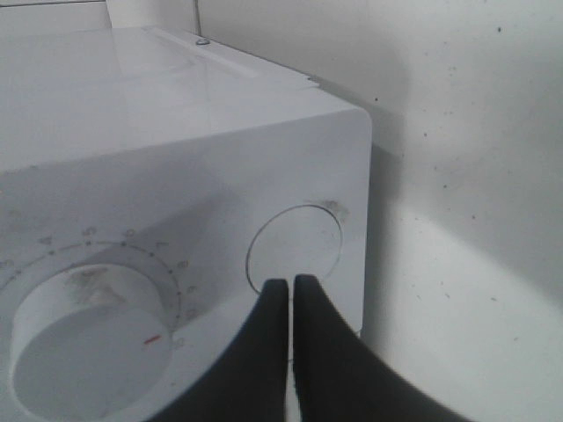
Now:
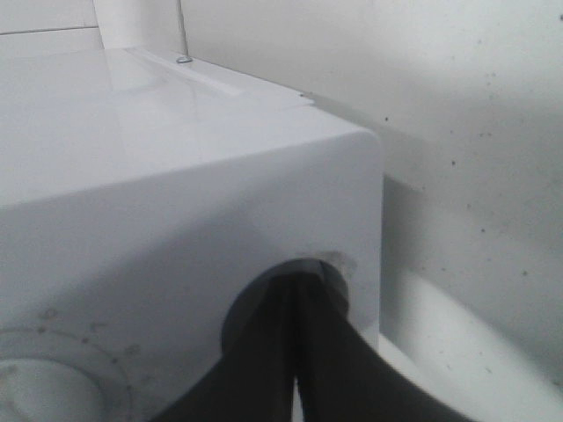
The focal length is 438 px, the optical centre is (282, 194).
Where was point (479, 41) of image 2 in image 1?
[445, 42]
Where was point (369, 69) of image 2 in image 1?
[364, 58]
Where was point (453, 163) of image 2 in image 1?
[425, 134]
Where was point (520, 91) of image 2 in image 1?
[472, 81]
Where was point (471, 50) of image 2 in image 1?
[440, 48]
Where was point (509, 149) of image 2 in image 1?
[464, 124]
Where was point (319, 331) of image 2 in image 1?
on the gripper
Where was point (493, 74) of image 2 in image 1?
[454, 67]
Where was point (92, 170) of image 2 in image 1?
[160, 134]
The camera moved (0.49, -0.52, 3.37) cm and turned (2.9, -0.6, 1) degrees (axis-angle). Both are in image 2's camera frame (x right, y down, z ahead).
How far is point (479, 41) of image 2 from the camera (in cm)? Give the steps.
Same point in image 1: (445, 42)
Lens distortion: small
Without the rotation = (445, 42) rotated by (-2.9, 0.6, -1) degrees = (445, 63)
Disparity in x = 445 - 479 = -34 px
Pixels from centre = 445 - 282 = 163 px
Depth = (focal length * move right - pixels from centre * move ahead) / disparity = (438 * 0.49 - 163 * 3.37) / (-34) = (214.62 - 549.31) / (-34) = -334.69 / (-34) = 9.8 cm
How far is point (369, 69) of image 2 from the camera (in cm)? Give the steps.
Same point in image 1: (364, 58)
Lens distortion: small
Without the rotation = (364, 58) rotated by (-2.9, 0.6, -1) degrees = (365, 80)
Disparity in y = 80 - 69 = 11 px
Pixels from centre = 80 - 194 = -114 px
Depth = (focal length * move down - pixels from centre * move ahead) / disparity = (438 * (-0.52) - (-114) * 3.37) / 11 = (-227.76 - (-384.18)) / 11 = 156.42 / 11 = 14.2 cm
